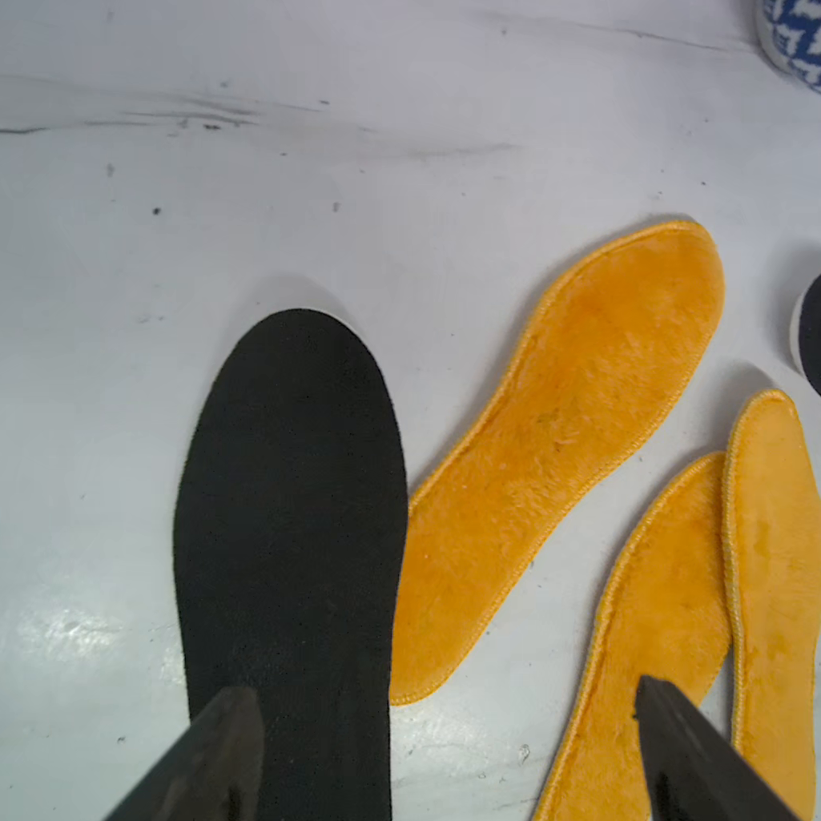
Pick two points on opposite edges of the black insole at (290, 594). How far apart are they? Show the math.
Actual size ≈ 7.6 cm
Edges: (176, 590), (395, 598)
Apparent size = sqrt((395 - 176)^2 + (598 - 590)^2) = 219 px
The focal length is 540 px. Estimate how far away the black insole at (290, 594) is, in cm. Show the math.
Distance = focal length * actual size / apparent size = 540 * 7.6 / 219 = 18.7 cm
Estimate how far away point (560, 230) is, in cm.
23.1
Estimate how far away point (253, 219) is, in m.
0.188
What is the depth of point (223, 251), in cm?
18.6
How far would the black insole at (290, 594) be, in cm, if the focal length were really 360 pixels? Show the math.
Distance = focal length * actual size / apparent size = 360 * 7.6 / 219 = 12.5 cm
